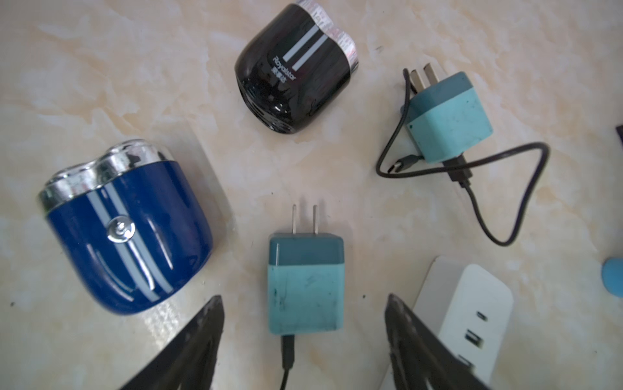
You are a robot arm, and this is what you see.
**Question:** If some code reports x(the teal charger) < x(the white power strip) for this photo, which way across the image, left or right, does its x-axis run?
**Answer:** Right.

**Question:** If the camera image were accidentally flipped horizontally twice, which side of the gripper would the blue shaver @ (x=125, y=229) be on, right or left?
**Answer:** Left.

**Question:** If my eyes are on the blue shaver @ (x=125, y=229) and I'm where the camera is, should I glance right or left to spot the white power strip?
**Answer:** Right.

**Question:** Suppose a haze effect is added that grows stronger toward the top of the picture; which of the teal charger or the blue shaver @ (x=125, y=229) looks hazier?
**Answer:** The blue shaver.

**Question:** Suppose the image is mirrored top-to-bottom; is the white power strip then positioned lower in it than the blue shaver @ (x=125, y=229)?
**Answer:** No.

